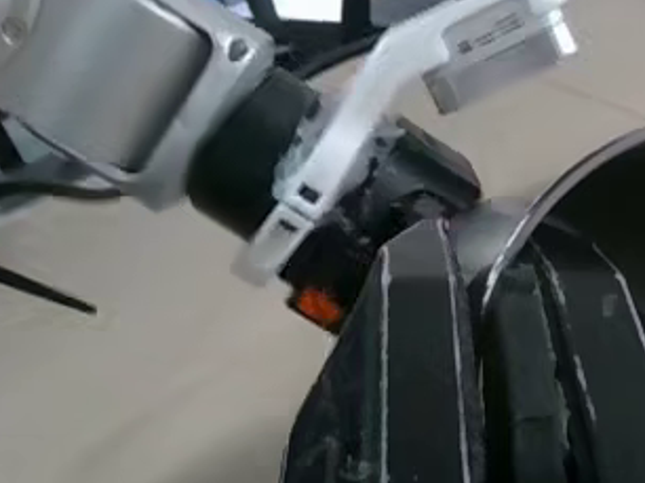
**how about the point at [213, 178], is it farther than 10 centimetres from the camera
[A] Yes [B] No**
A

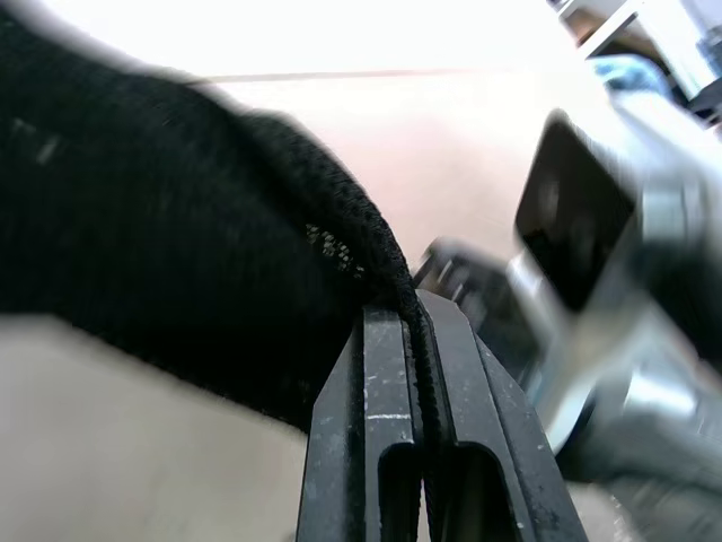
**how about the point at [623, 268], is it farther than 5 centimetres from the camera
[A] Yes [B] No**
A

